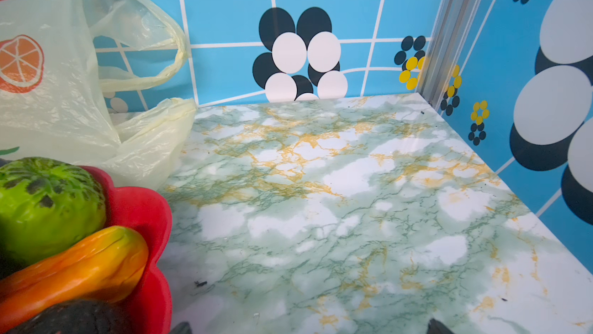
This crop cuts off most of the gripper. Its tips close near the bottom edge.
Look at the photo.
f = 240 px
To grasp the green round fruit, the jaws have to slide left.
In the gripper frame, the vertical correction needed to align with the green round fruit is 0.020 m up.
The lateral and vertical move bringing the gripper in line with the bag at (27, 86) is 0.280 m left and 0.072 m up.
